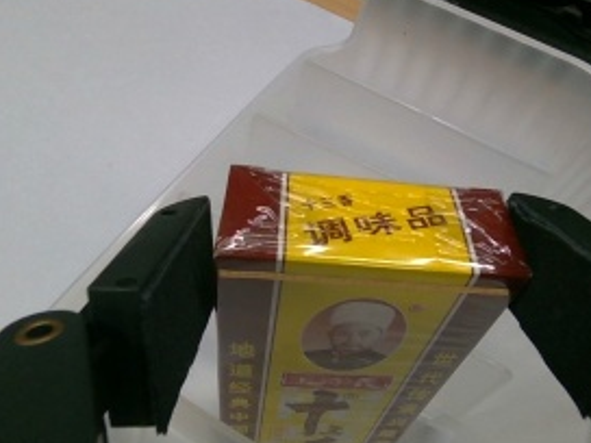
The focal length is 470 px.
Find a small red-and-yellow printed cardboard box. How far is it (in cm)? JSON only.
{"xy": [372, 268], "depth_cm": 7.5}
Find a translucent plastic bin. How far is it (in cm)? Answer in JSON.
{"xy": [442, 100], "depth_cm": 25.0}
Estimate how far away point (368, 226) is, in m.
0.079
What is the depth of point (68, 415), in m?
0.049
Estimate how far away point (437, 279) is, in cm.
7.7
